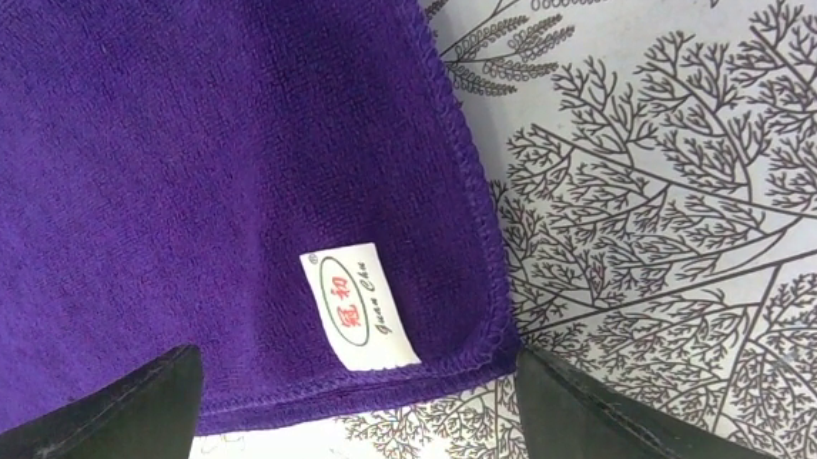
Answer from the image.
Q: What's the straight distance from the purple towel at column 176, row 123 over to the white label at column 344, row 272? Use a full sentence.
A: In the real scene, the purple towel at column 176, row 123 and the white label at column 344, row 272 are separated by 60mm, point to point.
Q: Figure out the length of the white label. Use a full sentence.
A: The maximum extent of the white label is roughly 35mm.
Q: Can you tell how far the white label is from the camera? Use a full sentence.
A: The picture puts the white label at a depth of 158mm.
